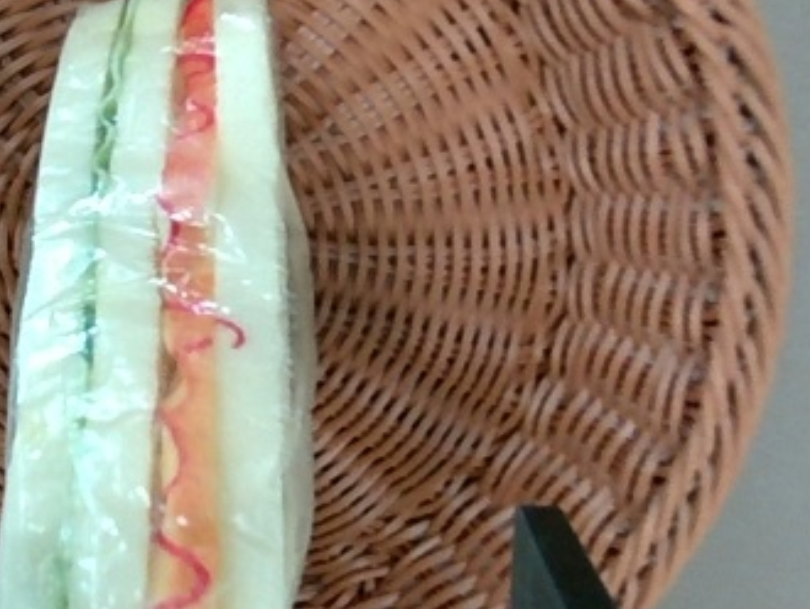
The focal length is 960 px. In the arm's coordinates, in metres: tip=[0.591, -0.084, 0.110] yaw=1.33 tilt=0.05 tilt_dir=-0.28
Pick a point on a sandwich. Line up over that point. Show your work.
Sandwich: pixel (158, 374)
Where the gripper would land: (240, 519)
Error right in the image ≈ -0.014 m
Error up in the image ≈ 0.021 m
Image right, in the arm's axes = (cos(yaw), sin(yaw)) = (cos(1.33), sin(1.33)) = (0.238, 0.971)
Image up, in the arm's axes = (-sin(yaw), cos(yaw)) = (-0.971, 0.238)
Move = error right × image right + error up × image up = -0.014 × (0.238, 0.971) + 0.021 × (-0.971, 0.238) = (-0.024, -0.009) m
New position = tip + move = (0.591, -0.084) + (-0.024, -0.009) = (0.567, -0.093) m
Length of the move = √((-0.024)² + (-0.009)²) = 0.026 m
Lined up already (within 0.02 m)? 0.026 ≥ 0.02, so no
